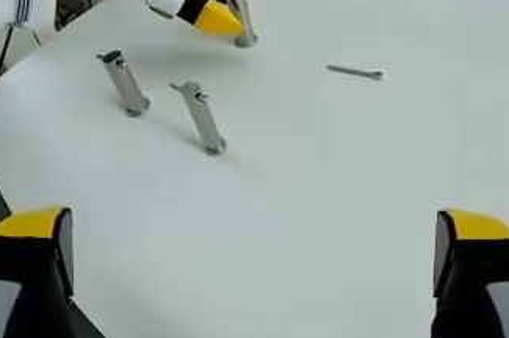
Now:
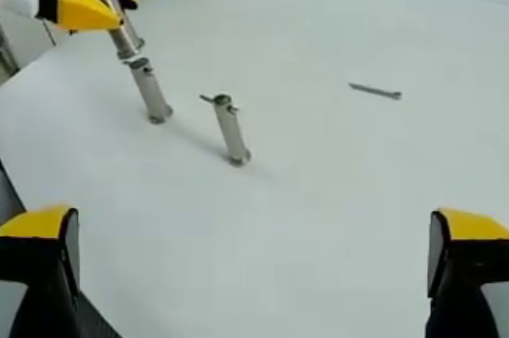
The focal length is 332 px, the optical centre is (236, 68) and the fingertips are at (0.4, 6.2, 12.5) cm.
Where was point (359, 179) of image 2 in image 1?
[338, 165]
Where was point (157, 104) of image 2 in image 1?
[133, 96]
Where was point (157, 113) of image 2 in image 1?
[133, 106]
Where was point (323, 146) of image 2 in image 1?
[301, 132]
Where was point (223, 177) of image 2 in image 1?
[200, 168]
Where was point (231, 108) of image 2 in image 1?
[199, 96]
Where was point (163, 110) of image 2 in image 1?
[140, 102]
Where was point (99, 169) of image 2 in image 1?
[80, 165]
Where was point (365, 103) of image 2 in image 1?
[345, 85]
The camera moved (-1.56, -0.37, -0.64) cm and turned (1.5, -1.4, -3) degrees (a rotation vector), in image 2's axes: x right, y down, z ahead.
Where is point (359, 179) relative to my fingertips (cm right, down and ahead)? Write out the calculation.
Match in image 1: (338, 165)
Lens distortion: too large to triangulate
Depth by eye ≈ 22.0 cm
Right of the camera ≈ 8.9 cm
Down from the camera ≈ 8.0 cm
Offset = (right, down, depth) - fingertips = (8.9, 8.0, 22.0) - (0.4, 6.2, 12.5) = (8.5, 1.8, 9.5) cm
If I closed now, would that point be between the fingertips? no
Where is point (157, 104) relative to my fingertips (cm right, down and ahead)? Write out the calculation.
Match in image 1: (133, 96)
Lens distortion: too large to triangulate
Depth by eye ≈ 31.0 cm
Right of the camera = (x - centre x) * depth / focal length = (157 - 236) * 31.0 / 332 = -7.4 cm
Down from the camera = (y - centre y) * depth / focal length = (104 - 68) * 31.0 / 332 = 3.4 cm
Offset = (right, down, depth) - fingertips = (-7.4, 3.4, 31.0) - (0.4, 6.2, 12.5) = (-7.8, -2.8, 18.5) cm
If I closed now, would that point be between the fingertips? no
